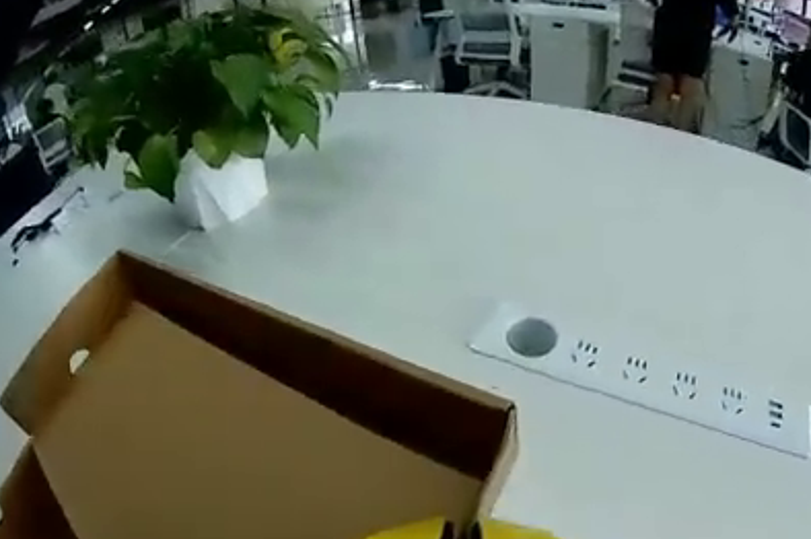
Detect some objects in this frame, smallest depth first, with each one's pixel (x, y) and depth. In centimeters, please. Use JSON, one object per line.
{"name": "green potted plant", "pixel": [196, 108], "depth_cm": 36.1}
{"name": "white office chair", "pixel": [488, 36], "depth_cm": 245.0}

